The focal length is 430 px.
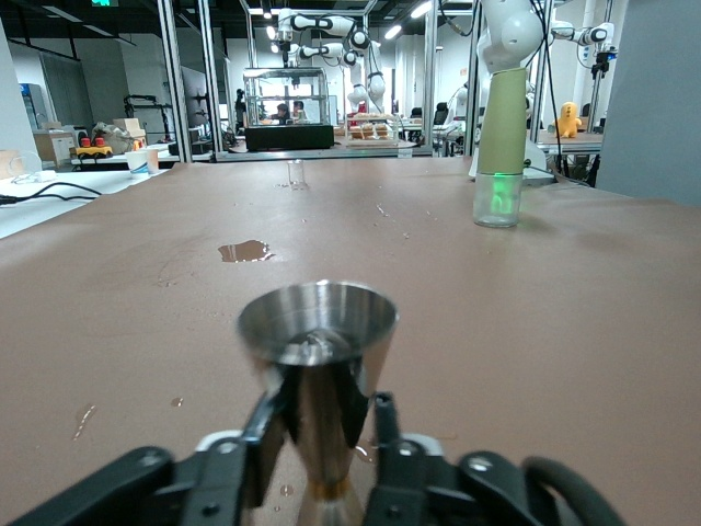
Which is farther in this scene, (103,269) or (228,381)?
(103,269)

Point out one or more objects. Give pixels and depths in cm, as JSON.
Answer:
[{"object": "steel measuring cup", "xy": [318, 334], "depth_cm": 13.8}]

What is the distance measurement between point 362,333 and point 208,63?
7.661ft

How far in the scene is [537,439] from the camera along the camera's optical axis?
0.237 m

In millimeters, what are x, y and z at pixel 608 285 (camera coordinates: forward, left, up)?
(444, -268, -19)

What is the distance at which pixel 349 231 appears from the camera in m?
0.677

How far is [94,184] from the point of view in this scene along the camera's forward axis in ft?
4.245

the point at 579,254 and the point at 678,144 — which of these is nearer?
the point at 579,254

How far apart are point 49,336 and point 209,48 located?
2.112 meters

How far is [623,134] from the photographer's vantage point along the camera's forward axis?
172.0cm

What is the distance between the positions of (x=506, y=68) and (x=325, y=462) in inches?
44.88

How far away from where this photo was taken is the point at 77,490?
0.321ft

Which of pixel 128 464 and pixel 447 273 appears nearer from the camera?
pixel 128 464

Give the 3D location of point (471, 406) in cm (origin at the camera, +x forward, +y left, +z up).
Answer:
(26.6, -7.4, -8.7)

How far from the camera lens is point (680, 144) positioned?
1.463 m

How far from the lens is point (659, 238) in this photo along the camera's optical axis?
60.2cm

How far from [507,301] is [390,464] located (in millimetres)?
332

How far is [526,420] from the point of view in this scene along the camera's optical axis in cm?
25.3
